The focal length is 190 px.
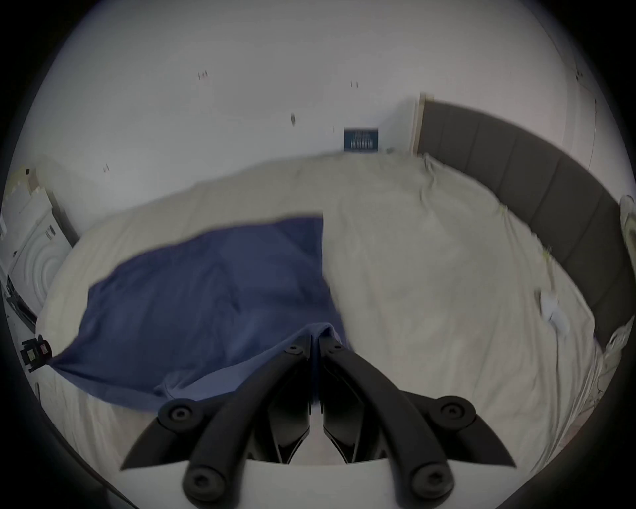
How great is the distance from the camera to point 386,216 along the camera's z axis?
37.6 cm

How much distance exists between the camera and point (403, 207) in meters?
0.398

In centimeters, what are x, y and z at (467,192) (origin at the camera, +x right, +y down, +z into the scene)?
(45.4, -19.2, 43.6)

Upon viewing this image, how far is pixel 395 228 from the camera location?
0.347 m

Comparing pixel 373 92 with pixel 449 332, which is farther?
pixel 373 92

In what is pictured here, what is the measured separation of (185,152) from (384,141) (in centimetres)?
89.4

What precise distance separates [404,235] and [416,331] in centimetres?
18.8

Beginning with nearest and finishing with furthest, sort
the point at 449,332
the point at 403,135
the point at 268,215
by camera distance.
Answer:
the point at 449,332
the point at 268,215
the point at 403,135

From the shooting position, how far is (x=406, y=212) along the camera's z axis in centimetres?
38.4

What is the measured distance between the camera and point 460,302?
22.7cm

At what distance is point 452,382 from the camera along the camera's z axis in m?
0.155

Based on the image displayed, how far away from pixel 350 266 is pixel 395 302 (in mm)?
88

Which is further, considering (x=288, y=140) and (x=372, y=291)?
(x=288, y=140)

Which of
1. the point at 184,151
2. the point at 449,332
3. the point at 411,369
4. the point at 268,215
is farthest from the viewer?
the point at 184,151

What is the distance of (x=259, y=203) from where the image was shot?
1.455 ft

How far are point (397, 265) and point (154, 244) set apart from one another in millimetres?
557

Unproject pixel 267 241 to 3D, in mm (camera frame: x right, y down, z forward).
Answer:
(-79, -21, 285)

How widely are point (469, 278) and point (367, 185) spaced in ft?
1.136

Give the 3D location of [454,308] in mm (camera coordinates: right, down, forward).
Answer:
(201, 78, 223)

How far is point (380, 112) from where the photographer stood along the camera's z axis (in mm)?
655

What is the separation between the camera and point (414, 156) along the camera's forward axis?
2.175ft

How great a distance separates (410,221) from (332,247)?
18.4 centimetres

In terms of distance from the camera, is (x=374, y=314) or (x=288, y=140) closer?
(x=374, y=314)
